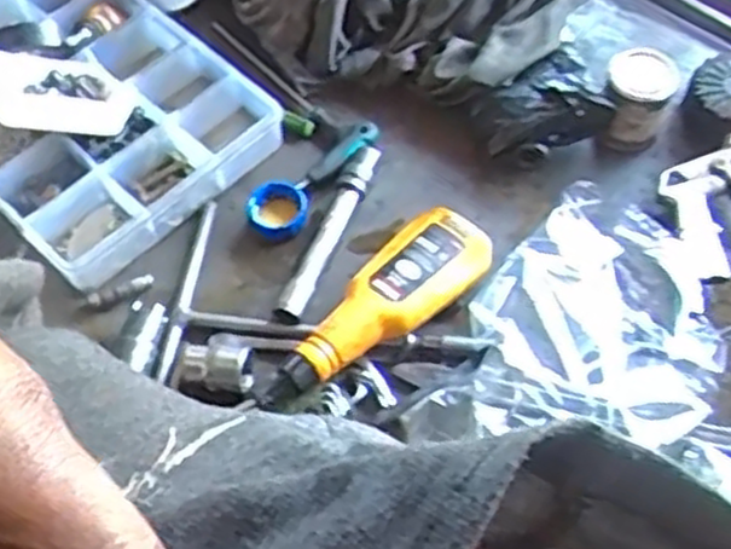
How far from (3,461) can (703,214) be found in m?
0.60

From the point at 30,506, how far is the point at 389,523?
0.08m

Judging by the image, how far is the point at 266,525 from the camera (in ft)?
0.71

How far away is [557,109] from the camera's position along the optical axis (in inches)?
26.69

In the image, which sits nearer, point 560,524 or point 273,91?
point 560,524

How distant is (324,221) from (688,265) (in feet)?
0.84

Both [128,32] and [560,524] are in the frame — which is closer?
[560,524]

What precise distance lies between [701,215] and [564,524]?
48.9 cm

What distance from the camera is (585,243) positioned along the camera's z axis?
67.2cm

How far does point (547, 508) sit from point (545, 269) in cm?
42.9

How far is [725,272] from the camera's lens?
0.64 m

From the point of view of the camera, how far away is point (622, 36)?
2.583 feet

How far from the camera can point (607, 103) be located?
0.67 metres

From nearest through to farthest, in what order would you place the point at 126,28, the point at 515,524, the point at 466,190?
1. the point at 515,524
2. the point at 466,190
3. the point at 126,28

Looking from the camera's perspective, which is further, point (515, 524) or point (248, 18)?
point (248, 18)

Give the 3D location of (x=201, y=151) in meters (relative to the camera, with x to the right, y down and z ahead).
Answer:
(-0.119, -0.089, 0.679)

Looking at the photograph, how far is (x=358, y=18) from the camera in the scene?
2.337 feet

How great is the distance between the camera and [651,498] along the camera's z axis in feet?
0.74

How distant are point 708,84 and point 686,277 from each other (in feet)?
0.60

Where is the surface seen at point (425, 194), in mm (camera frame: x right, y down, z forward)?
(45, -59, 686)

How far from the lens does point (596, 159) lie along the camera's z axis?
0.72 meters

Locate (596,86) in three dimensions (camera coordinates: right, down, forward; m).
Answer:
(0.169, -0.138, 0.679)

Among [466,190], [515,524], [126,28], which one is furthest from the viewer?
[126,28]
